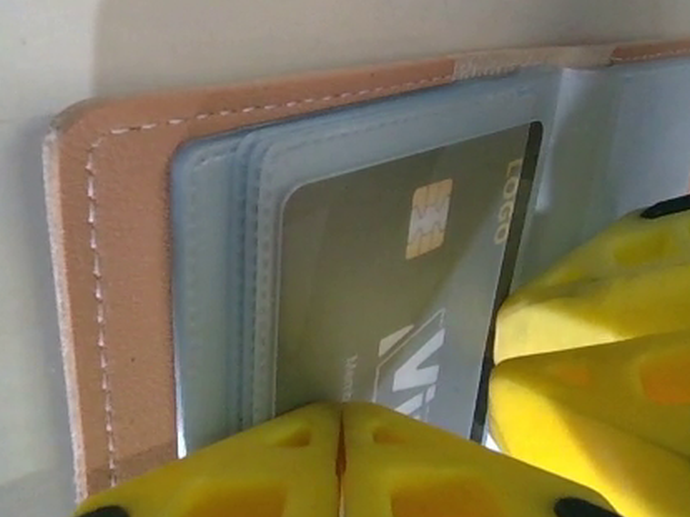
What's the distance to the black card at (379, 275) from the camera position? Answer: around 93 mm
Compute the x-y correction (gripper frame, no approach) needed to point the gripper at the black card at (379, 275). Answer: 5 mm right / 21 mm up
